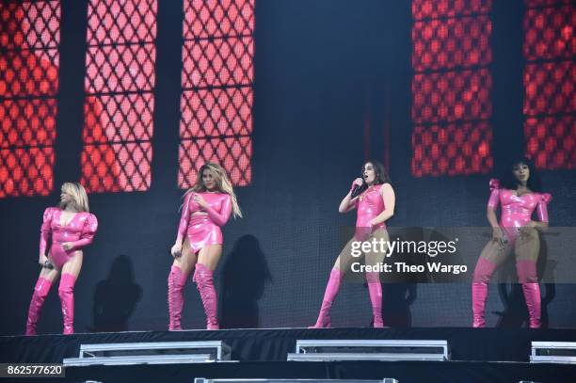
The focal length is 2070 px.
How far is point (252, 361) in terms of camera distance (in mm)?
14000

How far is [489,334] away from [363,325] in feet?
8.46

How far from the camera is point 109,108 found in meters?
20.7

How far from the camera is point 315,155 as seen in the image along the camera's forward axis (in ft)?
63.8

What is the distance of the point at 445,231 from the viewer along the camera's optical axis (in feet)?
60.1

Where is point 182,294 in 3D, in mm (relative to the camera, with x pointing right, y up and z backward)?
(-903, -875, -17641)

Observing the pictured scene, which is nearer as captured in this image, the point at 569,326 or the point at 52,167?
the point at 569,326

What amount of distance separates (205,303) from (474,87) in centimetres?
342

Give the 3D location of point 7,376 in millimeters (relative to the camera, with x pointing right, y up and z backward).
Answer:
(-2345, -1548, -17266)

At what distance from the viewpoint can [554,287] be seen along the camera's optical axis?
17.6 meters

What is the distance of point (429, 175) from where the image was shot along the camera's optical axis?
61.7ft

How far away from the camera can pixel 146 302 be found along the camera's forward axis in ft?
64.0

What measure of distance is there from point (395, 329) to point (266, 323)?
2882 millimetres

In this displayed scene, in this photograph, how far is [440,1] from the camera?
63.9 ft

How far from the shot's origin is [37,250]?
2037 cm

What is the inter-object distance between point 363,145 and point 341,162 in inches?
10.7

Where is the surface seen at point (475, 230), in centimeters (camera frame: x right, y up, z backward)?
(166, -34, -1827)

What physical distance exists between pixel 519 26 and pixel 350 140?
1881 mm

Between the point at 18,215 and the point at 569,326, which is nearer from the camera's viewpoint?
the point at 569,326

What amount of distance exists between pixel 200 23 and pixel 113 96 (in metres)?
1.14
